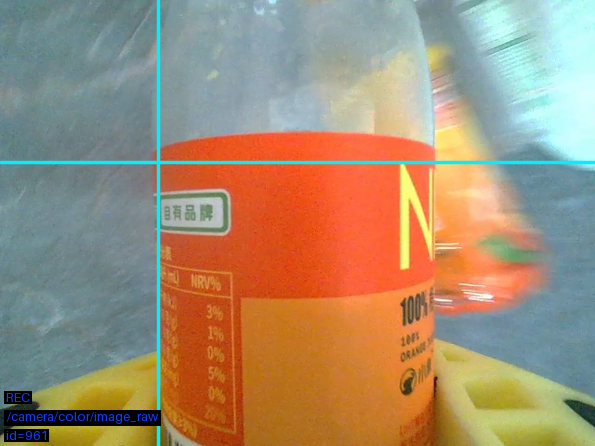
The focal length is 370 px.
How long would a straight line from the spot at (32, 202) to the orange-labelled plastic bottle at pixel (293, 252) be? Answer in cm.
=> 15.7
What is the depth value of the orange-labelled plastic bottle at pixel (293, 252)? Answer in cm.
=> 5.3
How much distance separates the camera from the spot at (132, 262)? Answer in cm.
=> 17.0
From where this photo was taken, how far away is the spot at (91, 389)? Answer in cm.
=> 7.2
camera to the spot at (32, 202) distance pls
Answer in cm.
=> 15.9
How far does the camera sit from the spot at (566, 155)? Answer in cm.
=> 28.1
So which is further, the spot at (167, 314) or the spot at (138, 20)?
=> spot at (138, 20)
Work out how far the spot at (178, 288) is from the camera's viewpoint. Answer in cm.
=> 6.0
